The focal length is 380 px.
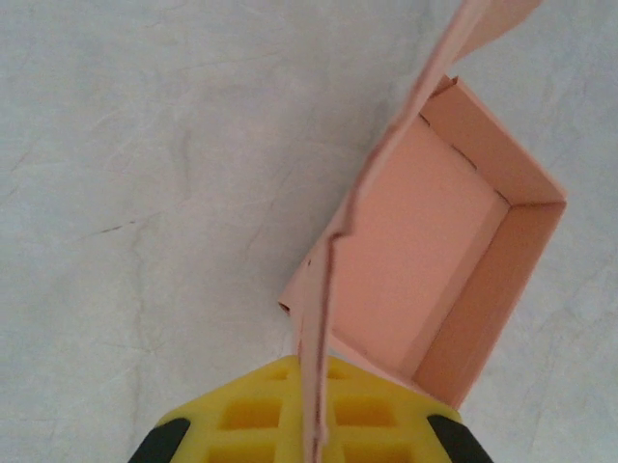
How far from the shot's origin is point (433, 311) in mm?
236

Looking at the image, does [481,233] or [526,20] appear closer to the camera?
[481,233]

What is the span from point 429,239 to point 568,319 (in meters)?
0.123

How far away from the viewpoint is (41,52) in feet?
0.676

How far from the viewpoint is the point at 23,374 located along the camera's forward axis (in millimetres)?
188

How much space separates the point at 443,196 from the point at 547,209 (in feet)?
0.207

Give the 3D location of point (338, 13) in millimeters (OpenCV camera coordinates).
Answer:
(23, -145, 249)

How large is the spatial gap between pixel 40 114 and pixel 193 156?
0.272ft

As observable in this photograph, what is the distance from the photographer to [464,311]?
231 mm

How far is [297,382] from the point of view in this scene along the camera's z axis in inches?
2.99

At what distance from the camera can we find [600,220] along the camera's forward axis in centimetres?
27.8

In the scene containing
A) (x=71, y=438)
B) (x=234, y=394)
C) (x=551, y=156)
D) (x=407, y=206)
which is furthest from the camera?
(x=551, y=156)

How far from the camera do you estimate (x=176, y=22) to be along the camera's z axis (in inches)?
8.83

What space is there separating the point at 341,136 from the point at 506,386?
19.6cm

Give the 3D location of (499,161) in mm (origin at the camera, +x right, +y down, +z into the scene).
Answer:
(121, -44, 232)

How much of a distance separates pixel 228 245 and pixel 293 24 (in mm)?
147

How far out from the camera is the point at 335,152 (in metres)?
0.238

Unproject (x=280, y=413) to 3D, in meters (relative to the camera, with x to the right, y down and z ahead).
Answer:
(-0.004, 0.031, 0.066)

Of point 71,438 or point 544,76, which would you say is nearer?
point 71,438

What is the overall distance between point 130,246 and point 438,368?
18.8 centimetres

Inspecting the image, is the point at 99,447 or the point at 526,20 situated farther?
the point at 526,20

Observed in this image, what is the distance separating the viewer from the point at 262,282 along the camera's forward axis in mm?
219

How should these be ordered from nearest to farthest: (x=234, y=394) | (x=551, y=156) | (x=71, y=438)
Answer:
1. (x=234, y=394)
2. (x=71, y=438)
3. (x=551, y=156)
